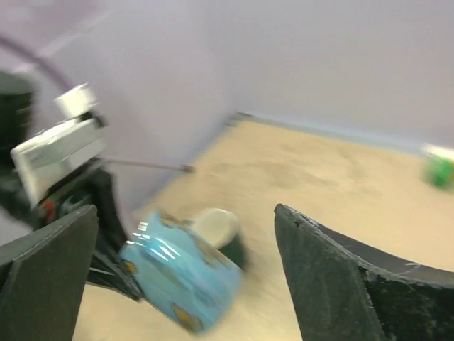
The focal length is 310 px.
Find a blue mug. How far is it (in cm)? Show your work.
Position in the image: (187, 276)
Edge pixels: (133, 233), (225, 311)
Size in pixels = sqrt((225 - 133)^2 + (311 - 233)^2) = 121 px
Physical size: about 11.2 cm
Depth = focal length * physical size / size in pixels = 310 * 11.2 / 121 = 28.7 cm
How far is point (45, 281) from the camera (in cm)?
8.9
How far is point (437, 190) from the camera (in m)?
0.504
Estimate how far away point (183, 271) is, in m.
0.278
